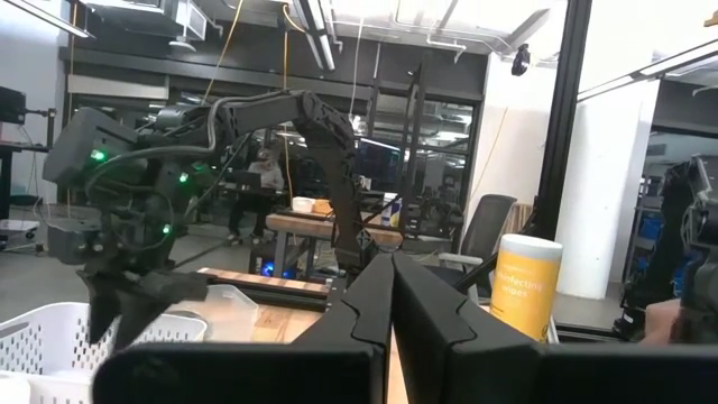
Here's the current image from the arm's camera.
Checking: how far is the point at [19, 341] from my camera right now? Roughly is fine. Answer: 0.4m.
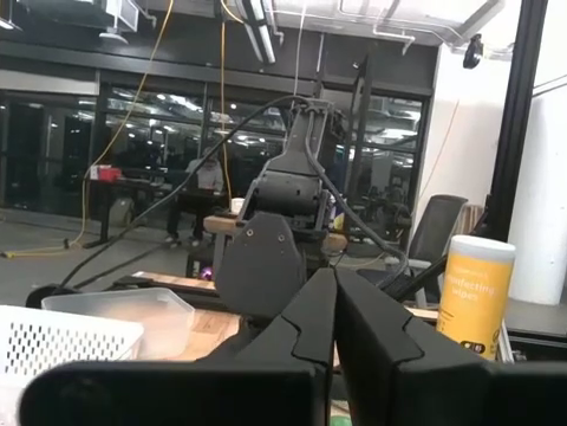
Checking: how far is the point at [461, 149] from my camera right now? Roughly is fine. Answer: 3.7m.
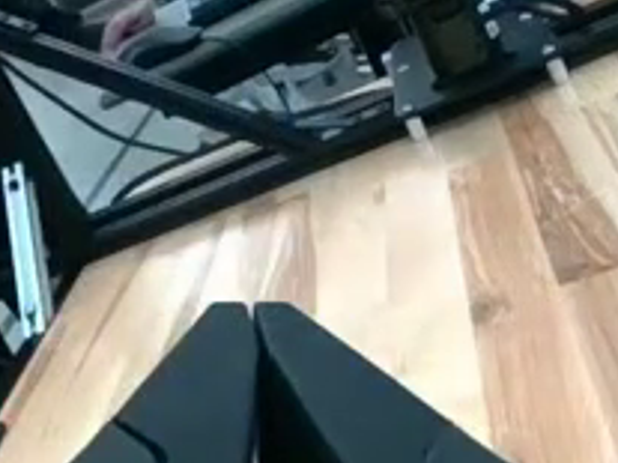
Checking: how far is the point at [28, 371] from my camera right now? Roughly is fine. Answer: 0.7m.
